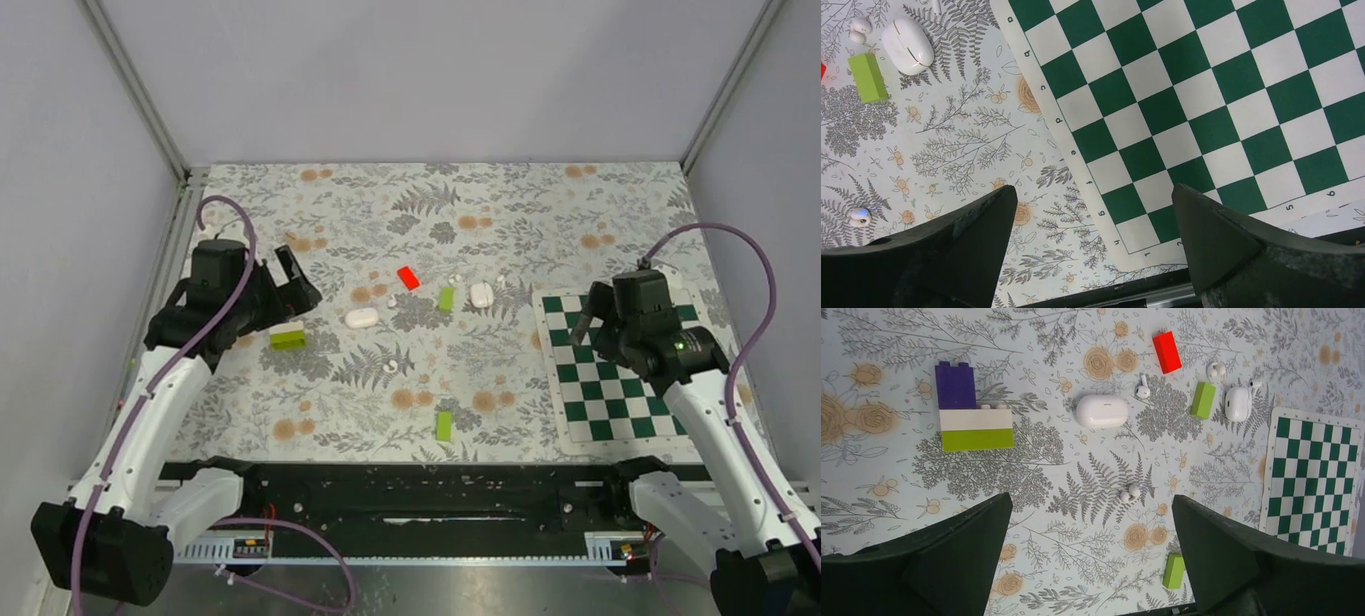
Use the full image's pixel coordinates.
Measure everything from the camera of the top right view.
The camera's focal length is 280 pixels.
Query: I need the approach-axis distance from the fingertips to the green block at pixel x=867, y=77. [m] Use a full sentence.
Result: Counting only the direction the gripper points, the green block at pixel x=867, y=77 is ahead of the jaw tips by 0.183 meters.
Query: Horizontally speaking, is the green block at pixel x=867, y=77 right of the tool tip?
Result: no
